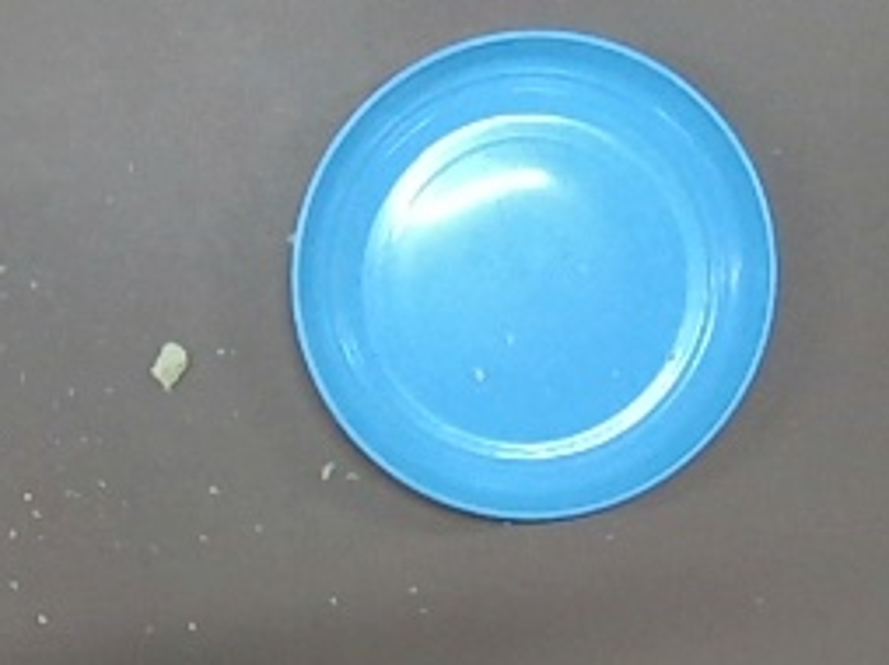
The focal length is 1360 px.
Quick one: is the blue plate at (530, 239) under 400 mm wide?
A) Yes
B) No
A
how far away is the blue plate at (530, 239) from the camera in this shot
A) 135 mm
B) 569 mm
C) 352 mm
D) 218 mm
B
